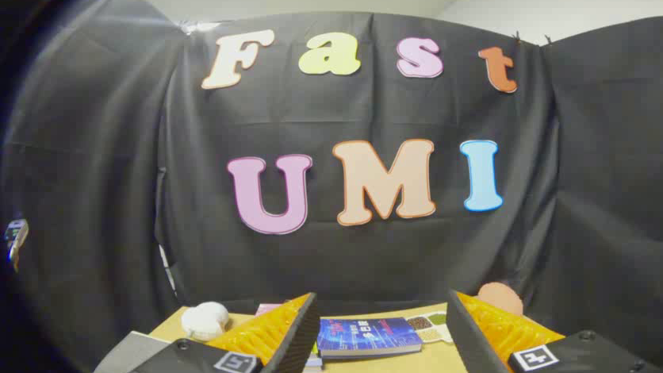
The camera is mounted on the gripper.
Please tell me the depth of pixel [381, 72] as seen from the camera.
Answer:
Approximately 87.1 centimeters.
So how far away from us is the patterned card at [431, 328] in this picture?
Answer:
Close to 58.0 centimeters.
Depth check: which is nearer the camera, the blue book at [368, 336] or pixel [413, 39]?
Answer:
Should be the blue book at [368, 336].
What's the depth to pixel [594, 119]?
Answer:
I'd estimate 55.9 centimeters.
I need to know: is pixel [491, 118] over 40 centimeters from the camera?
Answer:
Yep.
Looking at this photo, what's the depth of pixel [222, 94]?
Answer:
Somewhere near 90.4 centimeters.
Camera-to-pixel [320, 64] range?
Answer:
Around 87.7 centimeters.
